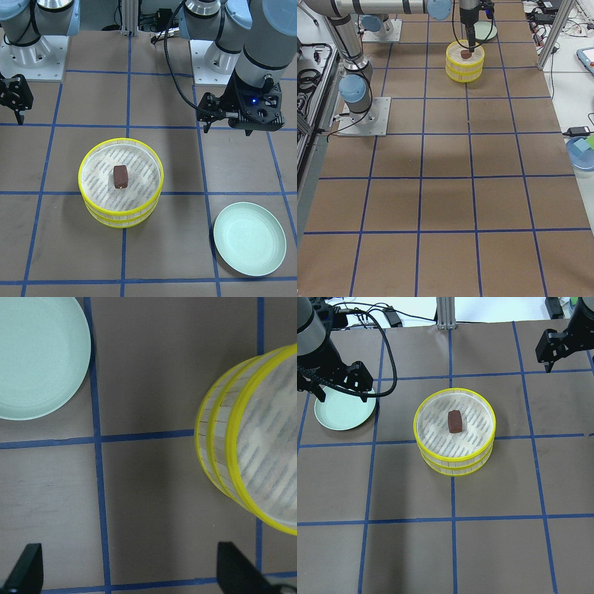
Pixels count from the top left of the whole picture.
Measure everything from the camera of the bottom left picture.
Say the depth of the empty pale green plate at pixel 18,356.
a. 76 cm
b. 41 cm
b
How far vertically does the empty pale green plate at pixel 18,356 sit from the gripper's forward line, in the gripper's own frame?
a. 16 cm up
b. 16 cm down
a
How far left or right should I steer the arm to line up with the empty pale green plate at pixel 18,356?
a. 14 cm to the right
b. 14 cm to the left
b
